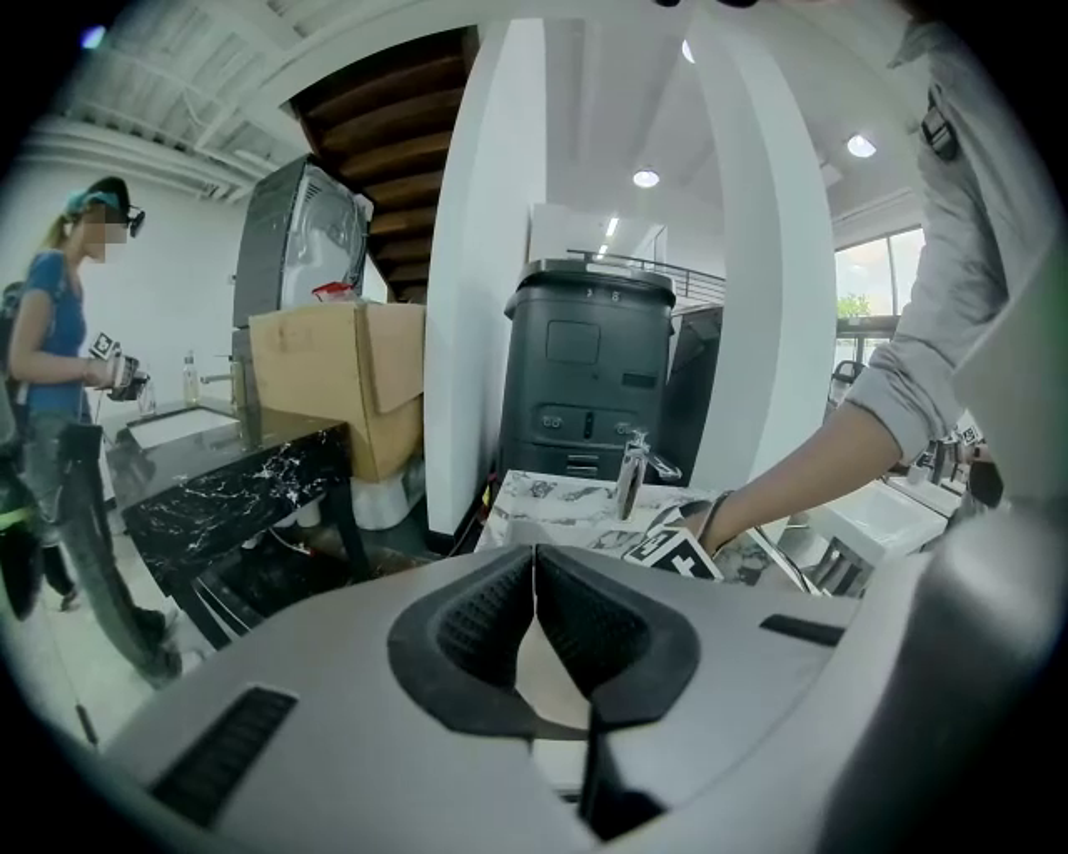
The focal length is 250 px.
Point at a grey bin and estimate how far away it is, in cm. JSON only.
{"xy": [588, 357], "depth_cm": 76.9}
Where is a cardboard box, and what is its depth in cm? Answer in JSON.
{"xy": [342, 361], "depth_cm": 50.2}
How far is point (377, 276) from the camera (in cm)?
214.1
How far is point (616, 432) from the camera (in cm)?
82.0
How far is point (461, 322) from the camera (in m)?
0.74
